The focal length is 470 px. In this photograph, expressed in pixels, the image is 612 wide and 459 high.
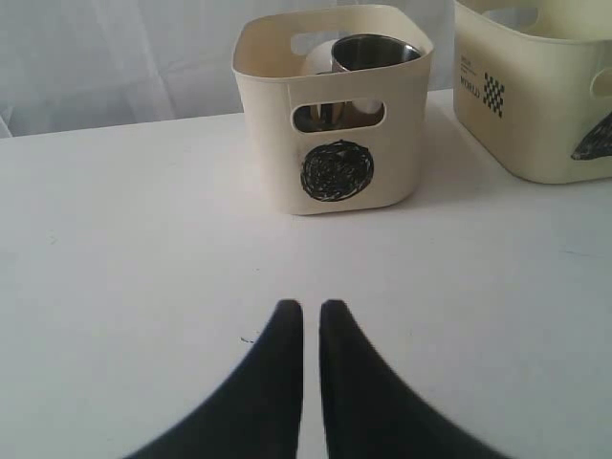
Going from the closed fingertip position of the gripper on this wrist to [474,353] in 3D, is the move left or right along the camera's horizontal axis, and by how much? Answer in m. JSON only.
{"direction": "right", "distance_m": 0.116}

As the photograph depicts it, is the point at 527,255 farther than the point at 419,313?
Yes

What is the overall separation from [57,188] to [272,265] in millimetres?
320

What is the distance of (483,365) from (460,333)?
0.093ft

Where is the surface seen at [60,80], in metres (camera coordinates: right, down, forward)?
(-0.379, -0.198, 0.739)

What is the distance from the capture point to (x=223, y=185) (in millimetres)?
545

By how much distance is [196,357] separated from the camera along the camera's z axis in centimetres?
34.7

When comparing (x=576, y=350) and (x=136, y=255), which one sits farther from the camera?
(x=136, y=255)

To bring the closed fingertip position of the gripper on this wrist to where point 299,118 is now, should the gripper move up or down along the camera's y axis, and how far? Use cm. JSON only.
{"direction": "up", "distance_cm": 10.9}

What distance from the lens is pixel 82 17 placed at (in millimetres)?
691

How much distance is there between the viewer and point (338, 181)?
17.04 inches

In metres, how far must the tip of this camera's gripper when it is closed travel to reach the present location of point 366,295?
0.266

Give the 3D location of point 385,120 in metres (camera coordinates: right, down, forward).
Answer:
(0.068, -0.074, 0.392)

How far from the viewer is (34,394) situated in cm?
33.6

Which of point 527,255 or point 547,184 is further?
point 547,184

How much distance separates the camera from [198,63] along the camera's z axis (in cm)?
73.0

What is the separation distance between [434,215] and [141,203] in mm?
318

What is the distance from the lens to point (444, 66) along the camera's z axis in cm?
72.9

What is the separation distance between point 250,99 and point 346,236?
15.4 cm

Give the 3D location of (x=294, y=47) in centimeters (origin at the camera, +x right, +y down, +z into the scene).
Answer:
(-1.3, -20.6, 60.3)

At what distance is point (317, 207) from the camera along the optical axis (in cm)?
45.7

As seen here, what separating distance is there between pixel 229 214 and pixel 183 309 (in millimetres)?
132

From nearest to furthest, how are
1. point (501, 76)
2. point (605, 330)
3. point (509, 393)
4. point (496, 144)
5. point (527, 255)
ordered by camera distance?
1. point (509, 393)
2. point (605, 330)
3. point (527, 255)
4. point (501, 76)
5. point (496, 144)

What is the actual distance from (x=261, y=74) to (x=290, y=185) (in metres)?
0.200

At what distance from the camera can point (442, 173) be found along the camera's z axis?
51.9 cm

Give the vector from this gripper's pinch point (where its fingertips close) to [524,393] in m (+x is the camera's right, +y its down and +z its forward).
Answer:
(0.137, 0.085, 0.181)

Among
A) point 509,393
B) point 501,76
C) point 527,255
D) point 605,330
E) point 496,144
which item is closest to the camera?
point 509,393
